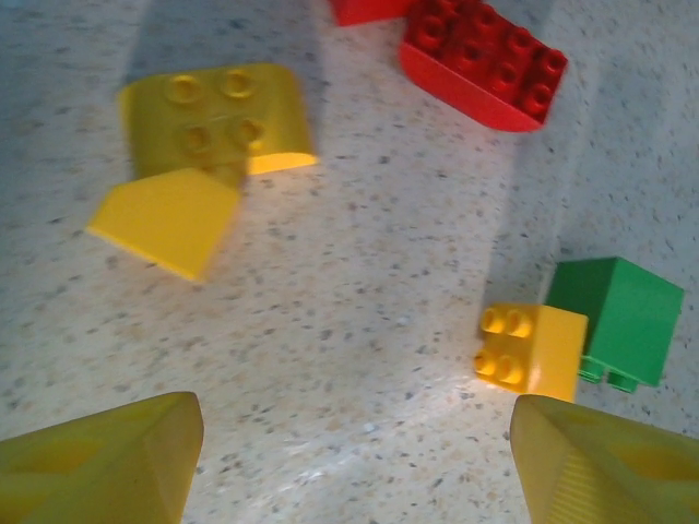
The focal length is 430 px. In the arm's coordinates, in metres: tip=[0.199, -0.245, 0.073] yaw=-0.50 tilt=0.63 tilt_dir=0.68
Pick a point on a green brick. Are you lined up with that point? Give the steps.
Green brick: pixel (617, 317)
Going straight down, the gripper lands at: (310, 373)
Error right in the image ≈ 0.103 m
Error up in the image ≈ 0.021 m
Image right, in the arm's axes = (cos(yaw), sin(yaw)) = (cos(-0.50), sin(-0.50)) = (0.878, -0.479)
Image up, in the arm's axes = (-sin(yaw), cos(yaw)) = (0.479, 0.878)
Move = error right × image right + error up × image up = 0.103 × (0.878, -0.479) + 0.021 × (0.479, 0.878) = (0.100, -0.031) m
Target = tip + move = (0.199, -0.245) + (0.100, -0.031) = (0.299, -0.276) m
Length of the move = √(0.100² + (-0.031)²) = 0.105 m
Lined up (within 0.02 m)? 0.105 ≥ 0.02, so no
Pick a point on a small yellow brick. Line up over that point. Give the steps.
Small yellow brick: pixel (530, 349)
Going straight down, the gripper lands at: (310, 373)
Error right in the image ≈ 0.069 m
Error up in the image ≈ 0.011 m
Image right, in the arm's axes = (cos(yaw), sin(yaw)) = (cos(-0.50), sin(-0.50)) = (0.878, -0.479)
Image up, in the arm's axes = (-sin(yaw), cos(yaw)) = (0.479, 0.878)
Move = error right × image right + error up × image up = 0.069 × (0.878, -0.479) + 0.011 × (0.479, 0.878) = (0.066, -0.023) m
Target = tip + move = (0.199, -0.245) + (0.066, -0.023) = (0.265, -0.268) m
Length of the move = √(0.066² + (-0.023)²) = 0.070 m
Lined up before moving (within 0.02 m)? 0.070 ≥ 0.02, so no
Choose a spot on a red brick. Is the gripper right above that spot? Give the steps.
Red brick: pixel (481, 60)
Going straight down, the gripper lands at: (310, 373)
Error right in the image ≈ 0.058 m
Error up in the image ≈ 0.115 m
Image right, in the arm's axes = (cos(yaw), sin(yaw)) = (cos(-0.50), sin(-0.50)) = (0.878, -0.479)
Image up, in the arm's axes = (-sin(yaw), cos(yaw)) = (0.479, 0.878)
Move = error right × image right + error up × image up = 0.058 × (0.878, -0.479) + 0.115 × (0.479, 0.878) = (0.106, 0.073) m
Target = tip + move = (0.199, -0.245) + (0.106, 0.073) = (0.305, -0.172) m
Length of the move = √(0.106² + 0.073²) = 0.129 m
Lined up (within 0.02 m)? 0.129 ≥ 0.02, so no
